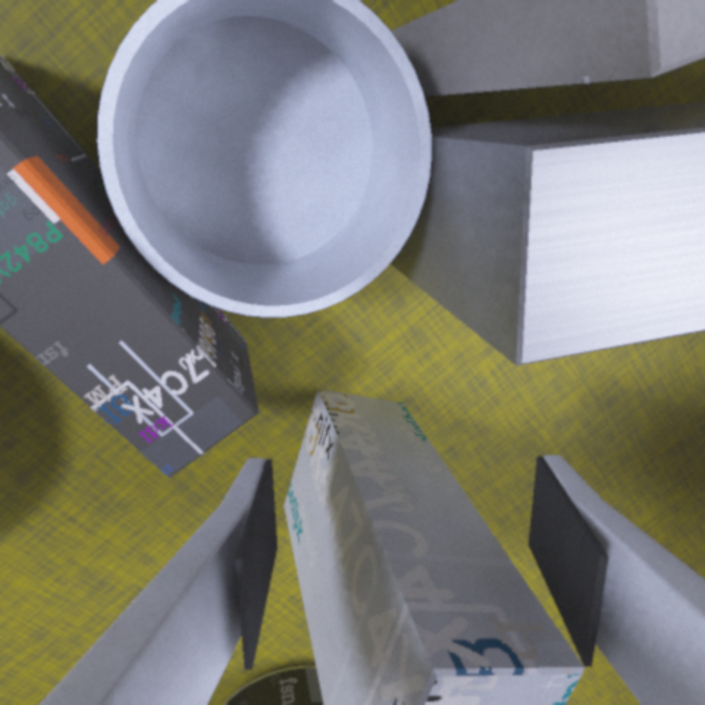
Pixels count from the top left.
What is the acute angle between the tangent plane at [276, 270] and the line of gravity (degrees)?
2 deg

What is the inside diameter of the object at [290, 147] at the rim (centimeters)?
6 cm

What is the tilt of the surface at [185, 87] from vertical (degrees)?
90 deg

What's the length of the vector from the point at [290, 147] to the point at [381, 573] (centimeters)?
11 cm

